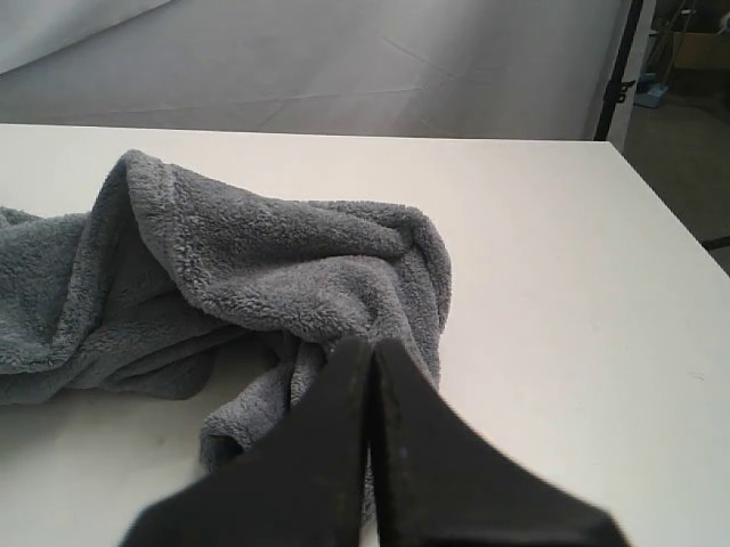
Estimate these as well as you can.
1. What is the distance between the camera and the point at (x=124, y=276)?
31.4 cm.
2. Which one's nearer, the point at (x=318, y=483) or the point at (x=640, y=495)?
The point at (x=318, y=483).
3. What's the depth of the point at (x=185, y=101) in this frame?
110.2 cm.
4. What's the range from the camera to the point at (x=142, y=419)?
32.2 cm.
